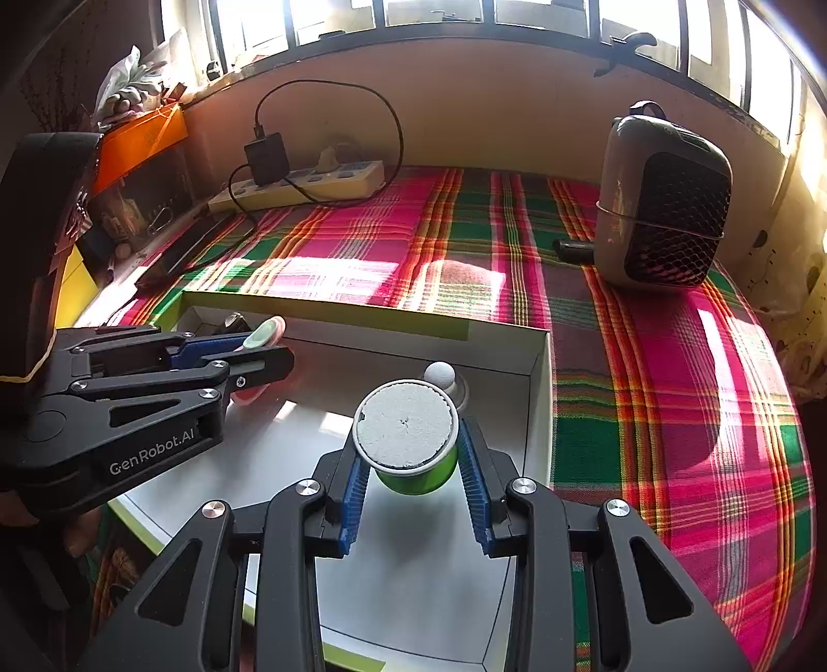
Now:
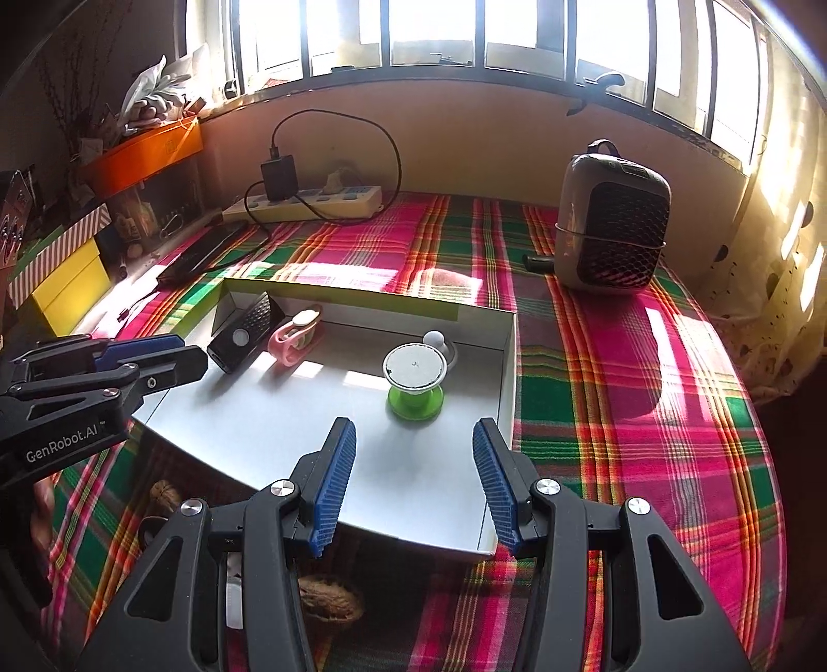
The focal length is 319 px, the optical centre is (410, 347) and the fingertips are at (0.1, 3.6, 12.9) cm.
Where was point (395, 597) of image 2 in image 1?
out of view
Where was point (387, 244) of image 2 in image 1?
[387, 229]
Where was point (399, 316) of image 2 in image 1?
[394, 335]
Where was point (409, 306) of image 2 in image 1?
[407, 322]
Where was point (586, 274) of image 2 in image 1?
[635, 268]
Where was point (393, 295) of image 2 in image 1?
[386, 309]
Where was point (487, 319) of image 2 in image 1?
[509, 338]
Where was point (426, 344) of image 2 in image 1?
[429, 383]
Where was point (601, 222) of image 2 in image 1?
[655, 204]
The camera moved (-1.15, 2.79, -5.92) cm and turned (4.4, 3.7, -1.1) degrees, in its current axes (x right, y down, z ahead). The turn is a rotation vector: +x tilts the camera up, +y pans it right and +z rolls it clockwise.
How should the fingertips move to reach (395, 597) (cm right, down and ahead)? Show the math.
In image 1: out of view, so can't triangulate
Depth ≈ 11.3 cm
Right of the camera ≈ -0.7 cm
Down from the camera ≈ 11.5 cm
From the fingertips = (right, down, depth) - fingertips = (-0.7, 11.5, 11.3) - (0.1, 3.6, 12.9) = (-0.8, 7.9, -1.6) cm
If I closed now, would that point be between the fingertips? no
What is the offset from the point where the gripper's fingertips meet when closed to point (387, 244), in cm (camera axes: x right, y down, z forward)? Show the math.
In image 1: (387, 229)
Lens distortion: small
Corrected for the turn = (387, 229) rotated by (-4.4, -3.7, 1.1) degrees = (369, 255)
Shift in x = 369 - 387 = -18 px
Pixels from centre = 369 - 410 = -41 px
Depth = (focal length · move right - pixels from centre · move ahead) / shift = (319 · (-1.15) - (-41) · (-5.92)) / (-18) = (-366.85 - 242.72) / (-18) = -609.57 / (-18) = 33.9 cm
Right of the camera ≈ -2.6 cm
Down from the camera ≈ -11.3 cm
From the fingertips = (right, down, depth) - fingertips = (-2.6, -11.3, 33.9) - (0.1, 3.6, 12.9) = (-2.7, -14.9, 21.0) cm
If I closed now, would that point be between the fingertips? no
